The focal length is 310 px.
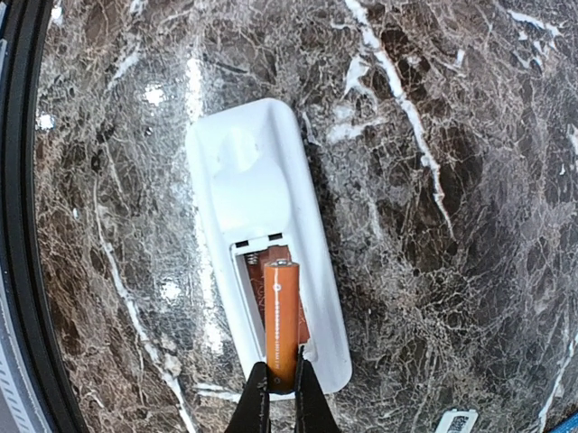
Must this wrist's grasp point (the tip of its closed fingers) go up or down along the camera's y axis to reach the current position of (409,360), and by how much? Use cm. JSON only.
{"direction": "down", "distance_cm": 1.9}

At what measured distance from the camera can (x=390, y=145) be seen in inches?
5.07

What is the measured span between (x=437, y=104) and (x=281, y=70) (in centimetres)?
7.4

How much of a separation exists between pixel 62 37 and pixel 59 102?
5.1 centimetres

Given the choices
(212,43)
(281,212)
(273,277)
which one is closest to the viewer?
(273,277)

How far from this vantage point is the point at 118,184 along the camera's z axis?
14.9 centimetres

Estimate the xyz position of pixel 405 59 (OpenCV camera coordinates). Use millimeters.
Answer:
(58, -74, 124)

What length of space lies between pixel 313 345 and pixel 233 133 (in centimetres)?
9.2

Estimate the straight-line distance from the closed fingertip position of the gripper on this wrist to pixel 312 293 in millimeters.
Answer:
35

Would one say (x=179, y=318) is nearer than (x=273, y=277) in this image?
No

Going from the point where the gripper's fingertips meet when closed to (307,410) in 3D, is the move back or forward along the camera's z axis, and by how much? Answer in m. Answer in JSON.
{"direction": "back", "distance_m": 0.029}

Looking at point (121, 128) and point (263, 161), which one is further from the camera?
point (121, 128)

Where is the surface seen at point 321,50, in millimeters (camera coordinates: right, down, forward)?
(19, -78, 130)

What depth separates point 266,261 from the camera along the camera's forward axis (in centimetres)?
12.2

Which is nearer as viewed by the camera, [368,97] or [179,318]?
[368,97]

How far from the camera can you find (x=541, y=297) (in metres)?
0.121

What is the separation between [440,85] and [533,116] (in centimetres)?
5.6

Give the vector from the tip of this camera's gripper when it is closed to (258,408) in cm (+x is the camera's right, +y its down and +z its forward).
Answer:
(-0.6, -0.5, -2.7)

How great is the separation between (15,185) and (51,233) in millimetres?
53

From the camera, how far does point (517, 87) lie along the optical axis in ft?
0.381

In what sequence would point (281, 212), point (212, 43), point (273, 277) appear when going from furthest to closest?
point (212, 43) → point (281, 212) → point (273, 277)

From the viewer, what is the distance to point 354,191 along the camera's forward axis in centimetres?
13.2

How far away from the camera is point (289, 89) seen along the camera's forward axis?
0.437 ft

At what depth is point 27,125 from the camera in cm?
15.8

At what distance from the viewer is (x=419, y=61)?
0.123 metres

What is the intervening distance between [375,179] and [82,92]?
0.563 ft

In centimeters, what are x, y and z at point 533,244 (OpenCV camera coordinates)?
(12.8, 1.4, 12.0)
